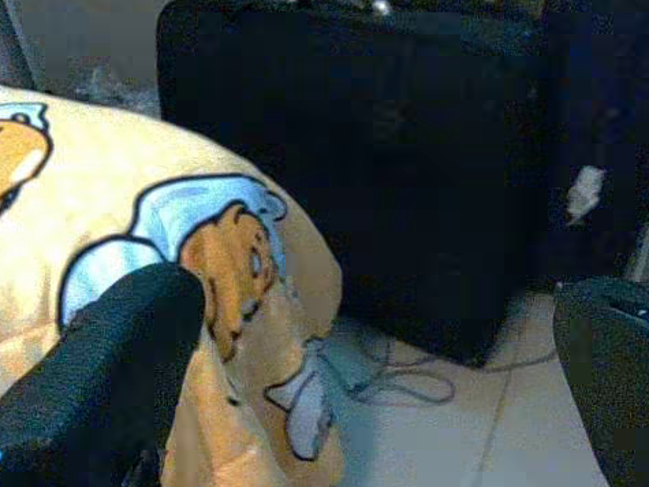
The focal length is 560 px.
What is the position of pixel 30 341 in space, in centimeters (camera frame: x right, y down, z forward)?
(-19.4, 6.5, 36.9)

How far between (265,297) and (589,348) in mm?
482

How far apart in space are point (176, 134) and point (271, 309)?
197mm

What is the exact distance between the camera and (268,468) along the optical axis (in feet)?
1.684

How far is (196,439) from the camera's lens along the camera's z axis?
0.461 meters

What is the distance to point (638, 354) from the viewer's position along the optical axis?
76mm

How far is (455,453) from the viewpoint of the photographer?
0.897 metres

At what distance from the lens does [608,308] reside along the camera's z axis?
0.083 meters

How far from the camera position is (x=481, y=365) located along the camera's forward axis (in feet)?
3.343

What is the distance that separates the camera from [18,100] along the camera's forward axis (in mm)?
572

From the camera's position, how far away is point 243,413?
488 mm

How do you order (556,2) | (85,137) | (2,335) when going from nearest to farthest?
1. (2,335)
2. (85,137)
3. (556,2)

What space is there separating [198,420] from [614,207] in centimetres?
77.9

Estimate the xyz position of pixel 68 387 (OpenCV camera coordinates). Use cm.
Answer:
(-2.9, 1.6, 6.3)

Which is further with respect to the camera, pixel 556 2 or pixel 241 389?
pixel 556 2

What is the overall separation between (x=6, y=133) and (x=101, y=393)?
529 mm

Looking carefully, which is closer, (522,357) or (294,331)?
(294,331)
